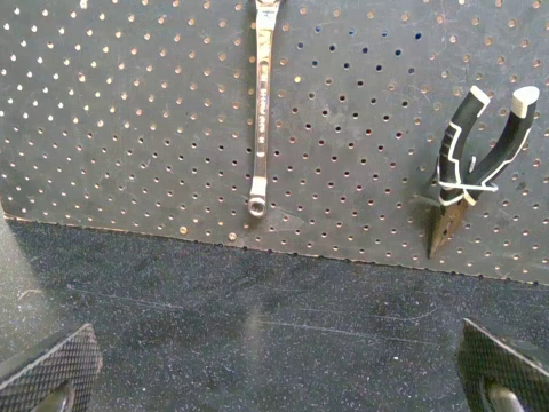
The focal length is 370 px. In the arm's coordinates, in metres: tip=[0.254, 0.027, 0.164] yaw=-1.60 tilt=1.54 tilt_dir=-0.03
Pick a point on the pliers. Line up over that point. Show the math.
Pliers: pixel (500, 152)
Where the gripper would land: below the image
Gap right in the image ≈ 0.160 m
Gap up in the image ≈ 0.202 m
Image right, in the arm's axes = (cos(yaw), sin(yaw)) = (cos(-1.60), sin(-1.60)) = (-0.029, -1.000)
Image up, in the arm's axes = (-sin(yaw), cos(yaw)) = (1.000, -0.029)
Move = gap right * image right + gap up * image up = 0.160 * (-0.029, -1.000) + 0.202 * (1.000, -0.029) = (0.197, -0.166) m
Goal = tip + move = (0.254, 0.027) + (0.197, -0.166) = (0.451, -0.139) m
Distance to move = sqrt(0.197^2 + (-0.166)^2) = 0.258 m
Lined up to begin with (within 0.02 m)? 0.258 >= 0.02, so no
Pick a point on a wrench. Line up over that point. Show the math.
Wrench: pixel (262, 103)
Where the gripper would land: below the image
Gap right in the image ≈ -0.021 m
Gap up in the image ≈ 0.248 m
Image right, in the arm's axes = (cos(yaw), sin(yaw)) = (cos(-1.60), sin(-1.60)) = (-0.029, -1.000)
Image up, in the arm's axes = (-sin(yaw), cos(yaw)) = (1.000, -0.029)
Move = gap right * image right + gap up * image up = -0.021 * (-0.029, -1.000) + 0.248 * (1.000, -0.029) = (0.249, 0.014) m
Goal = tip + move = (0.254, 0.027) + (0.249, 0.014) = (0.503, 0.041) m
Distance to move = sqrt(0.249^2 + 0.014^2) = 0.249 m
Lined up to begin with (within 0.02 m)? 0.249 >= 0.02, so no
